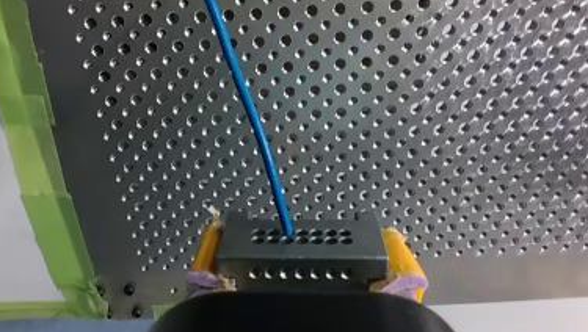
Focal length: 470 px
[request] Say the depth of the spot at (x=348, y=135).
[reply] 15.3 inches.
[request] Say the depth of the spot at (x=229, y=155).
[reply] 15.6 inches.
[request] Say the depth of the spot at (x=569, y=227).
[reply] 17.2 inches.
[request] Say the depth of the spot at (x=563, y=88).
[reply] 14.6 inches.
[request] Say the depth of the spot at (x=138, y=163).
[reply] 15.7 inches.
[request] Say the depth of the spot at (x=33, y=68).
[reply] 14.2 inches.
